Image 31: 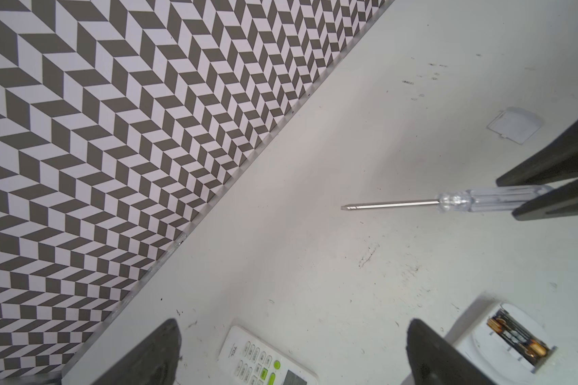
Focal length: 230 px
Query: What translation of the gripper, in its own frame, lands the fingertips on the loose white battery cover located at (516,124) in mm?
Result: right by 328 millimeters / up by 33 millimeters / forward by 271 millimeters
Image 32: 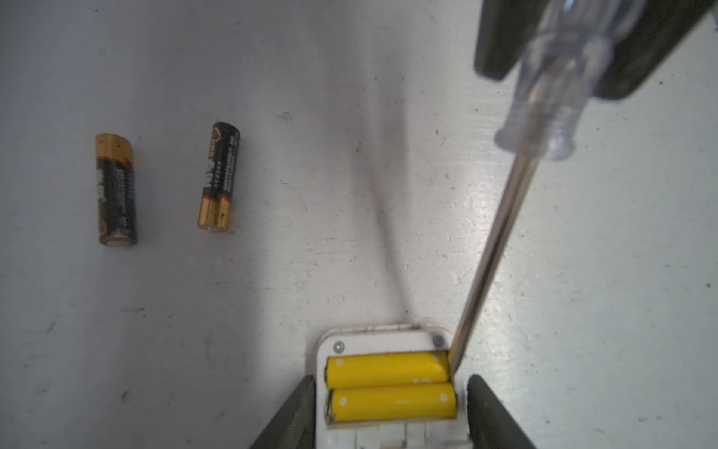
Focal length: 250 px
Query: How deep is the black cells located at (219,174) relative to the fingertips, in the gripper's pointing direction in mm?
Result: 43 millimeters
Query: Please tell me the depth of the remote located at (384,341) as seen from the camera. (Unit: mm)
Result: 93 millimeters
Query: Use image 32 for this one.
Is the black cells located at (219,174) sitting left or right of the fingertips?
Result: left
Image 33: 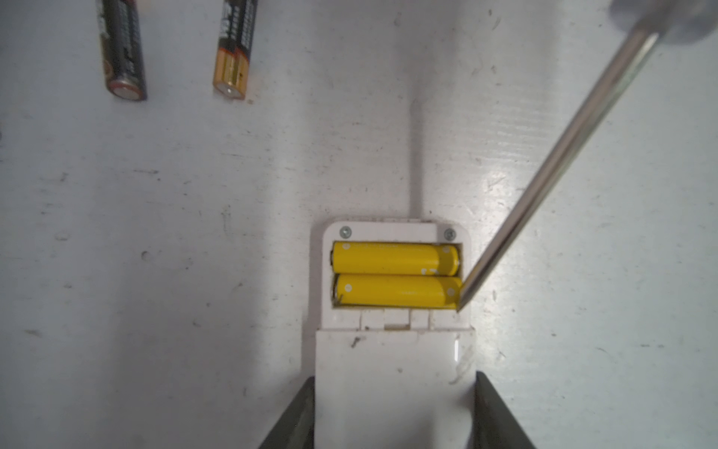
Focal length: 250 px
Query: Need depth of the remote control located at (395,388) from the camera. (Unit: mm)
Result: 76 millimeters
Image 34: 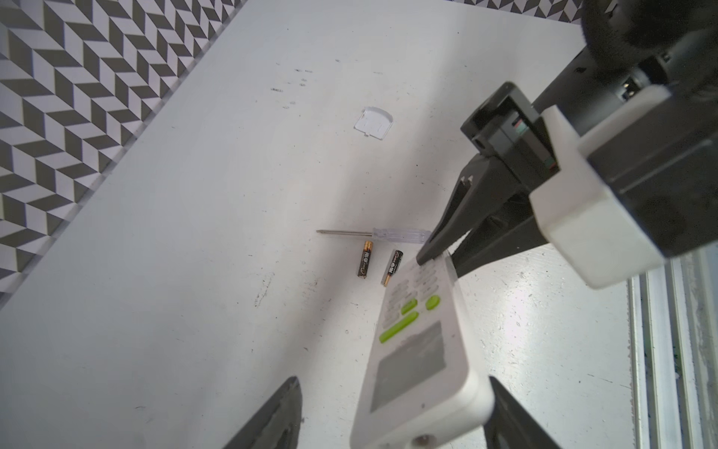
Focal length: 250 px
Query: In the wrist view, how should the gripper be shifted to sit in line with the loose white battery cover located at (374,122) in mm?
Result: left by 11 millimeters / up by 72 millimeters
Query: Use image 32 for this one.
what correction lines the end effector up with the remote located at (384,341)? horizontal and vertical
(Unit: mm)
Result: right by 0 millimeters / up by 16 millimeters
